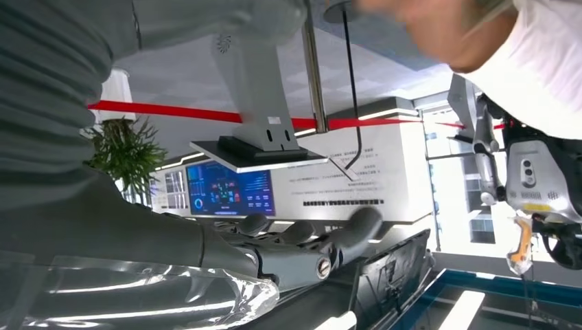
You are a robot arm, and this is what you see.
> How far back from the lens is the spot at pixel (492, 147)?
181 cm.
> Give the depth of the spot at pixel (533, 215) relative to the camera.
155 cm.
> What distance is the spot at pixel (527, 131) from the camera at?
155 cm.
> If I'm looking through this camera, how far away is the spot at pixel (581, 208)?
138 cm.
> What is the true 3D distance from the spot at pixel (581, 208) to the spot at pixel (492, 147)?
55 cm.
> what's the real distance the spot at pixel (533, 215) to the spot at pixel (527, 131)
45 cm.
